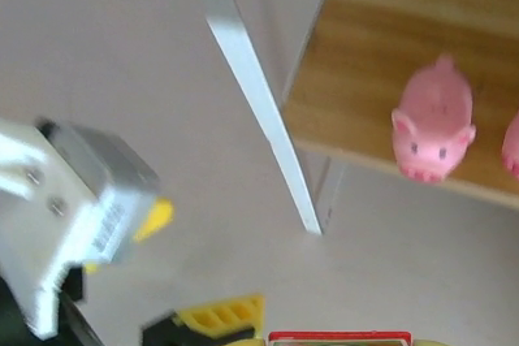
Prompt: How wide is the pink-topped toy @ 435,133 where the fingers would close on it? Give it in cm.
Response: Something like 3.2 cm.

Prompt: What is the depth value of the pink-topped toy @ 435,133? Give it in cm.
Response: The depth is 20.0 cm.

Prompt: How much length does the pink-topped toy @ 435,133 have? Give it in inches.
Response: About 1.9 in, I think.

